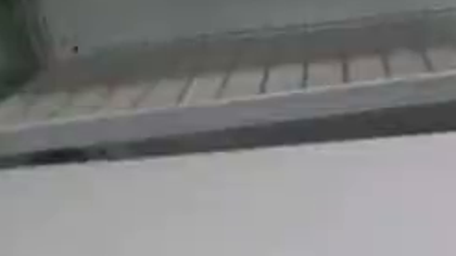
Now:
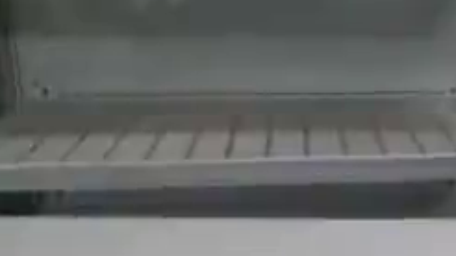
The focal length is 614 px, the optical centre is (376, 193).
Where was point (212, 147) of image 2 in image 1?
[245, 84]
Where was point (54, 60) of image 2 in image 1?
[81, 13]
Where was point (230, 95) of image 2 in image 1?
[265, 31]
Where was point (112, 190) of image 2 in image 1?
[145, 140]
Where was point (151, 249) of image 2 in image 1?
[160, 192]
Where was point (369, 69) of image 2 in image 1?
out of view
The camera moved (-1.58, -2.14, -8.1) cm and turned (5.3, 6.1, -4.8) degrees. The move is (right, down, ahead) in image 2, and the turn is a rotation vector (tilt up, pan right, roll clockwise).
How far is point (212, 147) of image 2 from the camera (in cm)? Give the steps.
Match in image 1: (245, 84)
Lens distortion: small
With the camera's turn undone = (245, 84) rotated by (-5.3, -6.1, 4.8) degrees = (185, 126)
Disparity in x = 185 - 212 = -27 px
Pixels from centre = 185 - 376 = -191 px
Depth = (focal length · move right - pixels from centre · move ahead) / disparity = (614 · (-1.58) - (-191) · (-8.1)) / (-27) = (-970.12 - 1547.1) / (-27) = -2517.22 / (-27) = 93.2 cm
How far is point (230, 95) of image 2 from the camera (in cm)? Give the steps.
Match in image 1: (265, 31)
Lens distortion: small
With the camera's turn undone = (265, 31) rotated by (-5.3, -6.1, 4.8) degrees = (211, 76)
Disparity in x = 211 - 230 = -19 px
Pixels from centre = 211 - 376 = -165 px
Depth = (focal length · move right - pixels from centre · move ahead) / disparity = (614 · (-1.58) - (-165) · (-8.1)) / (-19) = (-970.12 - 1336.5) / (-19) = -2306.62 / (-19) = 121.4 cm
